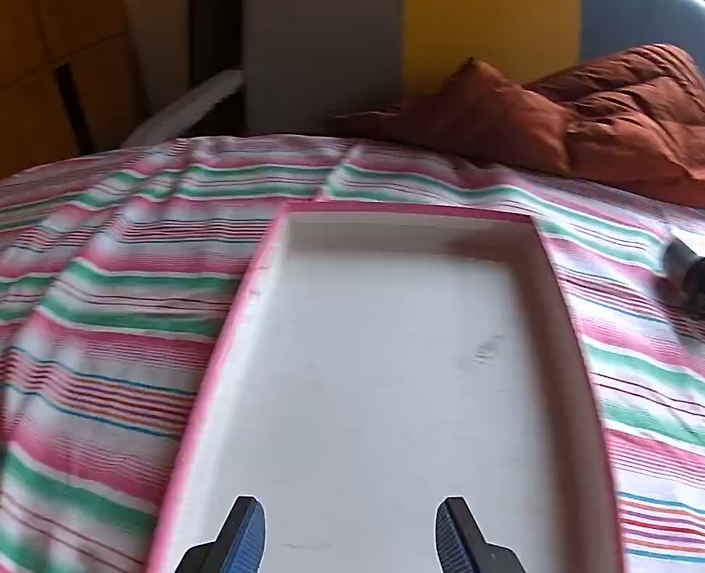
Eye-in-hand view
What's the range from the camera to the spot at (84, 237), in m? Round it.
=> 0.40 m
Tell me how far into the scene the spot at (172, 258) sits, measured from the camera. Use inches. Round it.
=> 14 in
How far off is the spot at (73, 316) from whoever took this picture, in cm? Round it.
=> 31 cm
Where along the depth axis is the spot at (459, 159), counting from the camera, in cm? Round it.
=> 46 cm
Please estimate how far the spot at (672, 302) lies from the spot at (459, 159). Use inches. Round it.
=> 10 in
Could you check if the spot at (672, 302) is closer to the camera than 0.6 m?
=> yes
